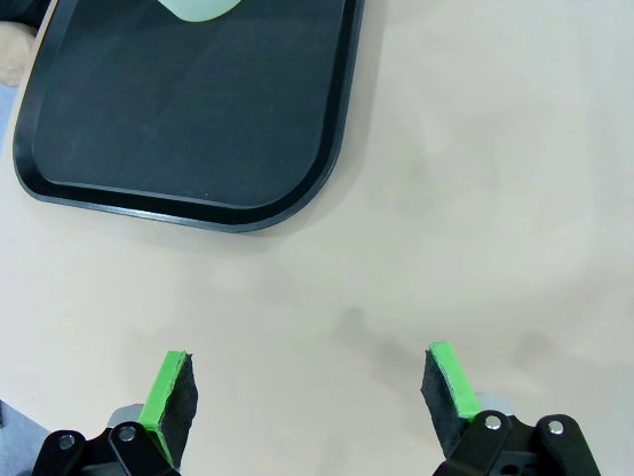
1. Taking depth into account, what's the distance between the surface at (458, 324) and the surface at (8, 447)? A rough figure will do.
My estimate is 202 cm.
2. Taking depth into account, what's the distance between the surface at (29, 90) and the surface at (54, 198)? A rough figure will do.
My estimate is 11 cm.
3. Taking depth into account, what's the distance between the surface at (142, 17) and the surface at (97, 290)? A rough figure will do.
My estimate is 20 cm.
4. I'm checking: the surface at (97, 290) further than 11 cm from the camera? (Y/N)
Y
